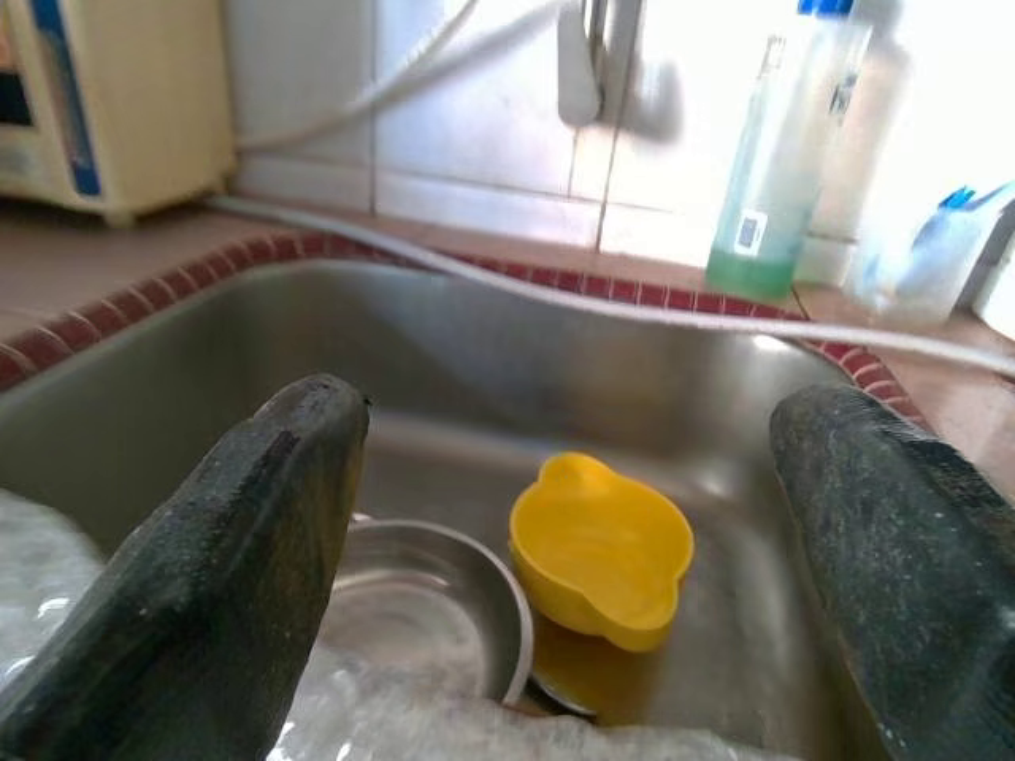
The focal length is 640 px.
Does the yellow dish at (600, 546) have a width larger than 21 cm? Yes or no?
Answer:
no
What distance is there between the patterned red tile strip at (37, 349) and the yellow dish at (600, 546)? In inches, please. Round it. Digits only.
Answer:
13
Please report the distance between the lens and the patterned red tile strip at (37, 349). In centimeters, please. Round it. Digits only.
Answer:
30
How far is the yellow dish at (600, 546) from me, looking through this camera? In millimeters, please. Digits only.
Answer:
408
